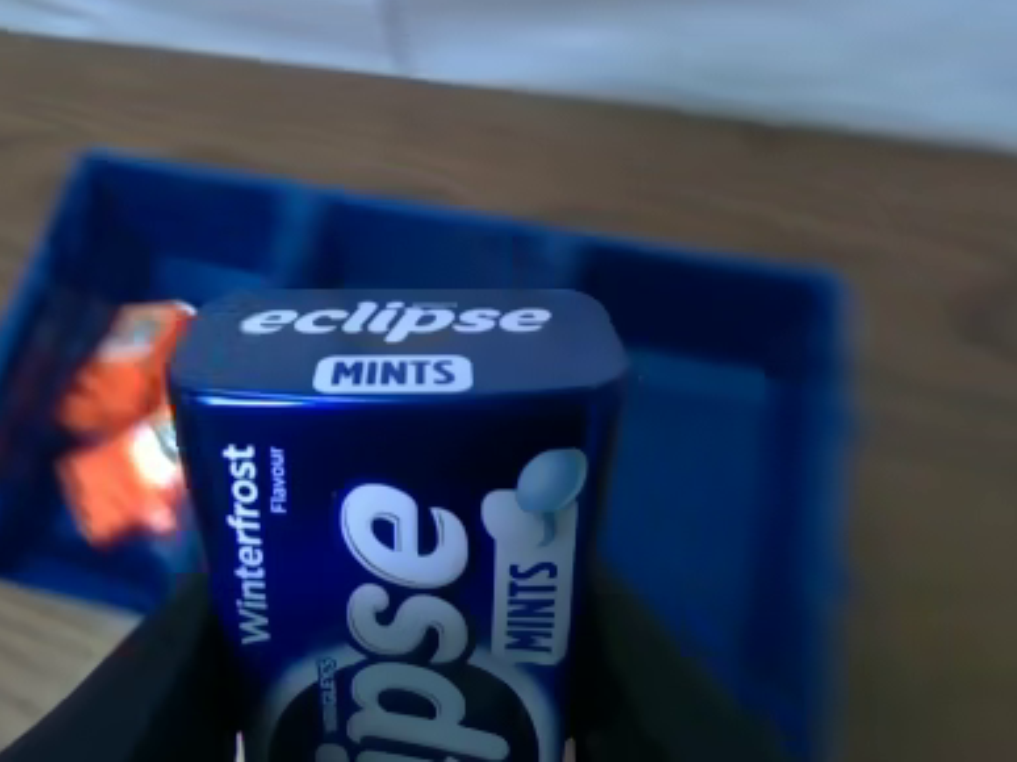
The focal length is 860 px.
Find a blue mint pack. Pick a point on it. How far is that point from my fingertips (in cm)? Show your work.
Where the fingertips would meet: at (426, 561), depth ~ 9.9 cm
Blue mint pack: at (395, 416), depth ~ 6.2 cm
Forward = object depth - fingertip depth = 6.2 - 9.9 = -3.7 cm
Right of the fingertips ~ -0.2 cm
Down from the fingertips ~ -2.2 cm
Distance = sqrt(forward**2 + right**2 + down**2) = sqrt((-3.7)**2 + (-0.2)**2 + (-2.2)**2) = 4.3 cm
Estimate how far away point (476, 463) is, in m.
0.064
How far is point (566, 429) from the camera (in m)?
0.063
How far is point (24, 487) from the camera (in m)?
0.339
